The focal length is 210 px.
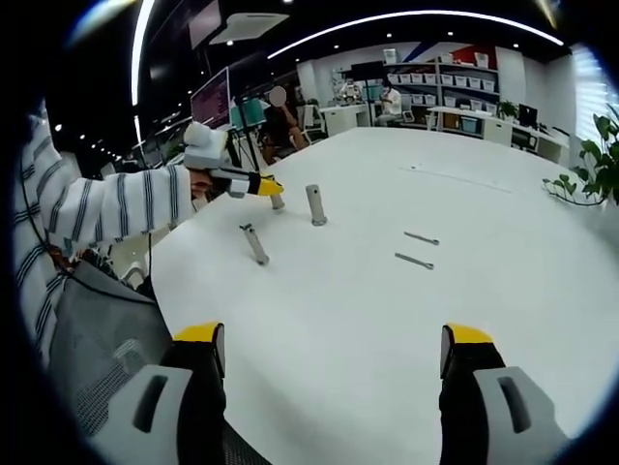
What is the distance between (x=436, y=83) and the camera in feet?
10.25

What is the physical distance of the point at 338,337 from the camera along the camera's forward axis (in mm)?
182

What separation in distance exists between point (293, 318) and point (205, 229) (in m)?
0.33

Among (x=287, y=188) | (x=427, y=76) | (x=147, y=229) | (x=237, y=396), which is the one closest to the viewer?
(x=237, y=396)

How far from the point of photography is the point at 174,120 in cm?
374.4

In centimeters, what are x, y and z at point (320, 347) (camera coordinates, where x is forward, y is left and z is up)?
(17.7, 0.2, -10.5)

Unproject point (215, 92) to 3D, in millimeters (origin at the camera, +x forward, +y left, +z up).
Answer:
(547, 400, 541)

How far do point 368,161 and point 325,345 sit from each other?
0.50m

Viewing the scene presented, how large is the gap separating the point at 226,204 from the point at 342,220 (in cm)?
33.1

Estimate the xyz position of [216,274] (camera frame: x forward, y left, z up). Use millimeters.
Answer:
(287, 165, -58)

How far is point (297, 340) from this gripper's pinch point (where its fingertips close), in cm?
7.9

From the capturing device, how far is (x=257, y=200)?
18.54 inches

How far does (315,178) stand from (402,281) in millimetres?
362

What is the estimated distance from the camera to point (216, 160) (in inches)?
10.69

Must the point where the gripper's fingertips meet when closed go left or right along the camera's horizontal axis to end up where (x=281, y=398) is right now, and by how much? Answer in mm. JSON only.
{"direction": "left", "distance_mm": 40}

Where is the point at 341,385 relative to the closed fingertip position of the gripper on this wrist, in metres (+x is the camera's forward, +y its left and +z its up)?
(0.018, -0.013, -0.065)

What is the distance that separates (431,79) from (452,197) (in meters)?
5.03

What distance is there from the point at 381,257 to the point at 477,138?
492.0 cm

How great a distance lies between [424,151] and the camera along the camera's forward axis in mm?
564

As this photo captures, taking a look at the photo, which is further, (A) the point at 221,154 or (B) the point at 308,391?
(A) the point at 221,154

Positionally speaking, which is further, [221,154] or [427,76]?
[427,76]

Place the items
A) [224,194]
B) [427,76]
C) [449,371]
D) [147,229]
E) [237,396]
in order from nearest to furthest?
1. [449,371]
2. [237,396]
3. [147,229]
4. [224,194]
5. [427,76]

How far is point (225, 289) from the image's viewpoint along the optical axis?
259 millimetres

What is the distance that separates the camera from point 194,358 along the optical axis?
66 mm

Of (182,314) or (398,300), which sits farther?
(182,314)

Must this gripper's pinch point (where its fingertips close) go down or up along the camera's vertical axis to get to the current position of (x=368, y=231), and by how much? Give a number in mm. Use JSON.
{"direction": "up", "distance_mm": 71}

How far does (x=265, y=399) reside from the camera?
0.14m
